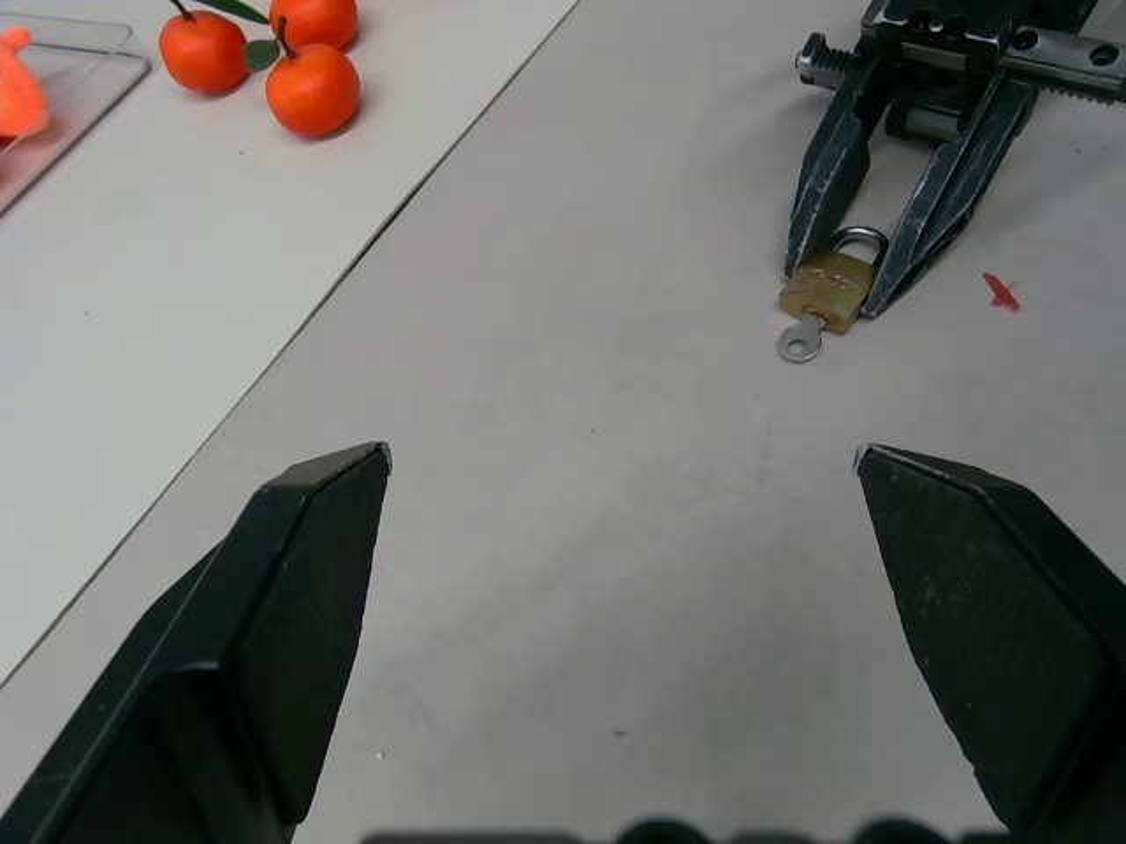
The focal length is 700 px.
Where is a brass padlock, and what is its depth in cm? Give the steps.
Pixel: (827, 291)
Endpoints: (794, 276), (860, 309)
Apparent size = sqrt((860 - 794)^2 + (309 - 276)^2) = 74 px
Physical size ≈ 2.3 cm
Depth = focal length * physical size / apparent size = 700 * 2.3 / 74 = 21.8 cm
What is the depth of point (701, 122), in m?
0.28
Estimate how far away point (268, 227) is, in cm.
30.1
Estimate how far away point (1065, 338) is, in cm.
20.1
